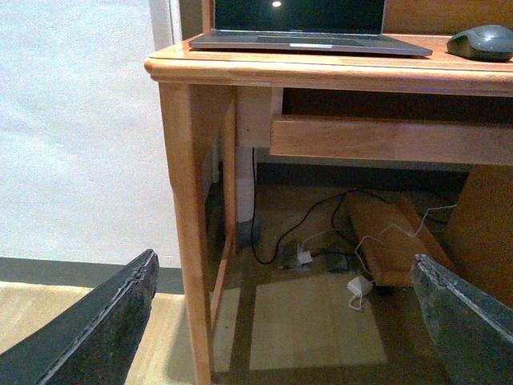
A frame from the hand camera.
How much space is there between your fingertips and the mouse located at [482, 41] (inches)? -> 17.4 in.
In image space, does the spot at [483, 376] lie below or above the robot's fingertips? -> Below.
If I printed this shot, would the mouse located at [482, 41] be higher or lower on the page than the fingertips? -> Higher.
